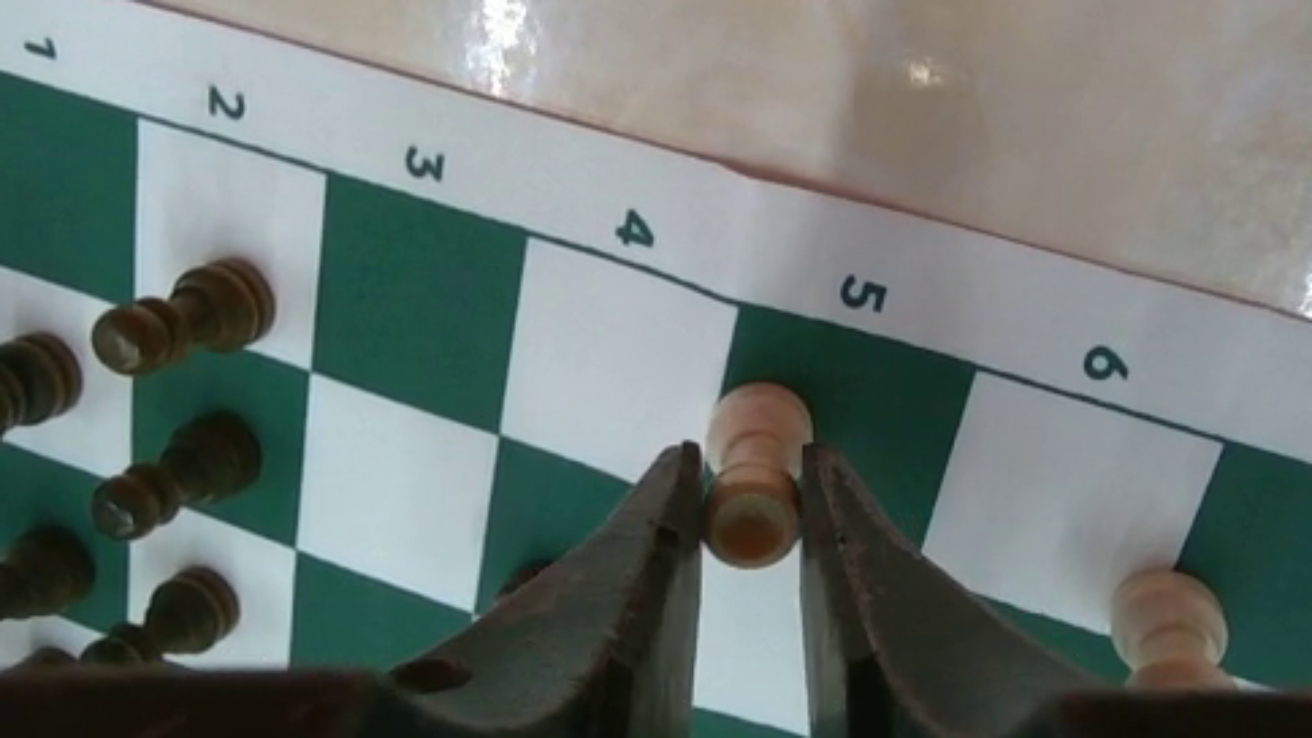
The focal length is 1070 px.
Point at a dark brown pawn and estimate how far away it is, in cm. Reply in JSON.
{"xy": [218, 307], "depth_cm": 17.5}
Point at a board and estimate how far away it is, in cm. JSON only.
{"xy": [524, 297], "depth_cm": 17.3}
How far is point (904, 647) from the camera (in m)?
0.079
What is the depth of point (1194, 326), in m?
0.150
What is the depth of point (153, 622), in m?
0.192
